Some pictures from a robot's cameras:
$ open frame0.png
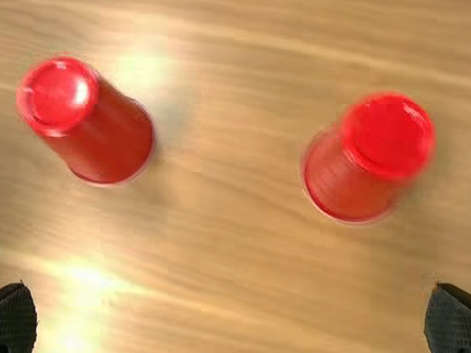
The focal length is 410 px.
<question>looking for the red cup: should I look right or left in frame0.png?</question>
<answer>left</answer>
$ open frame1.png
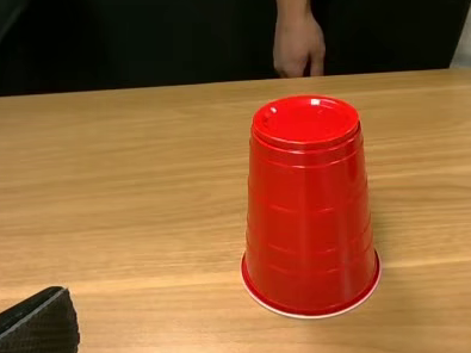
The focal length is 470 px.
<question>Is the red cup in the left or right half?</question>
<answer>right</answer>
